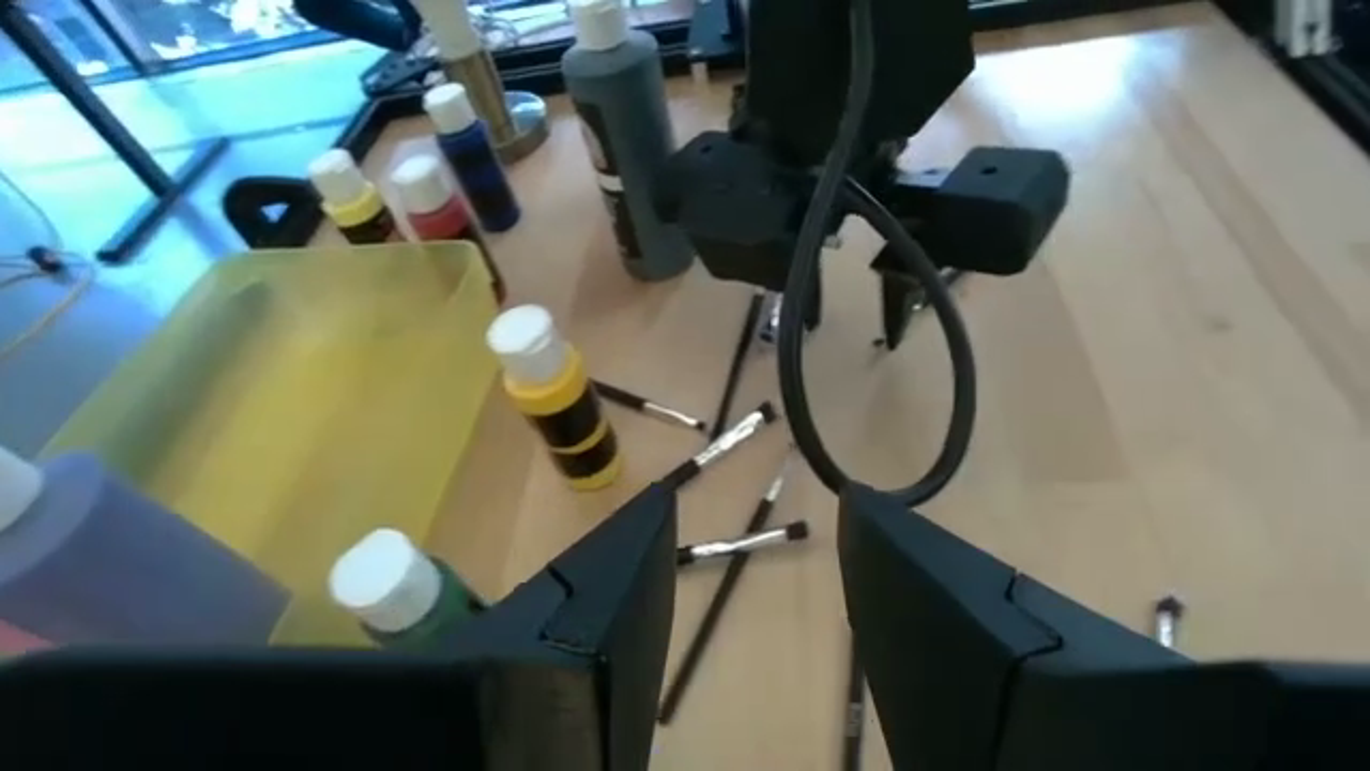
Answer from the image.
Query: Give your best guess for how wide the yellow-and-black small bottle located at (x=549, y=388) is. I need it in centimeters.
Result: 3.1 cm
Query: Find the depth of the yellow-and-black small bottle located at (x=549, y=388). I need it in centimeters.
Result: 29.0 cm
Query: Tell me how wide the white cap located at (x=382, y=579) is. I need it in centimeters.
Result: 3.2 cm
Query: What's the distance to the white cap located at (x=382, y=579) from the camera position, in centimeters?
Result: 21.5 cm
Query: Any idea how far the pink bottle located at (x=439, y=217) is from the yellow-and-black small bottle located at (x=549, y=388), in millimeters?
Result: 169 mm
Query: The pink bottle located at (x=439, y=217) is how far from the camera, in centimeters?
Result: 39.7 cm
